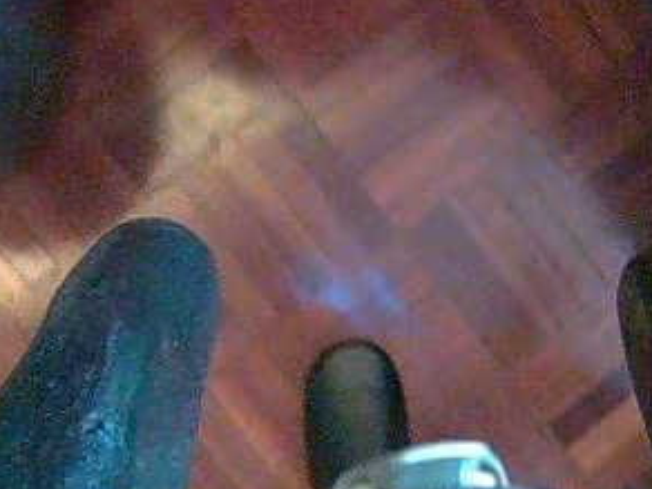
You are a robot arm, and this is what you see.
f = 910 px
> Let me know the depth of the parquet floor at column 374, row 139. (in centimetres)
Its depth is about 63.7 centimetres.
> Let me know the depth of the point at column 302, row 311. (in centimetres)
Its depth is about 63.3 centimetres.
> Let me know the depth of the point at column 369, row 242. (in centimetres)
Its depth is about 63.6 centimetres.
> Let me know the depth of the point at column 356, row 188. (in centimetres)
Its depth is about 63.6 centimetres.
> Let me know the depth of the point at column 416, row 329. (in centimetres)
Its depth is about 63.8 centimetres.
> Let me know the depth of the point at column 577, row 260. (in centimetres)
Its depth is about 64.6 centimetres.
